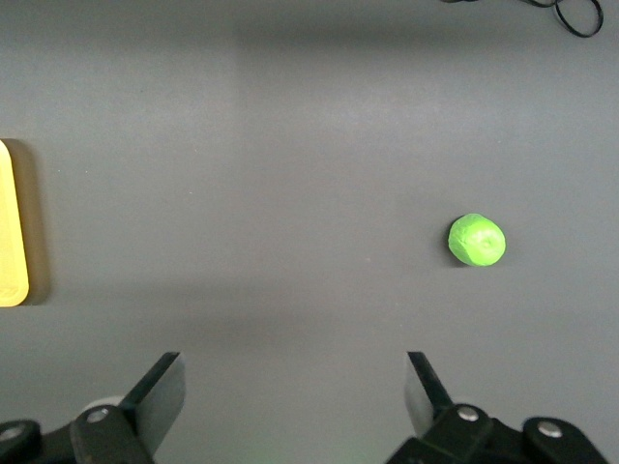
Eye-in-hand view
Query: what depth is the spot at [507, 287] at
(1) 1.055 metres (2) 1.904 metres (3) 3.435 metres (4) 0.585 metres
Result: (4)
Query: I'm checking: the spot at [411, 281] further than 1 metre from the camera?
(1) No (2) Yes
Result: (1)
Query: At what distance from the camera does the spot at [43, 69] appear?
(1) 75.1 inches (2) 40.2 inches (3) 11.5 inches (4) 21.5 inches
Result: (4)
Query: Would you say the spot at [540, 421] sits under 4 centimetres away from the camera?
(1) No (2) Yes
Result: (1)
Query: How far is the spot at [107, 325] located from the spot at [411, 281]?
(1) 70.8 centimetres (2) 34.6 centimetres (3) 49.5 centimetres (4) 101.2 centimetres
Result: (3)
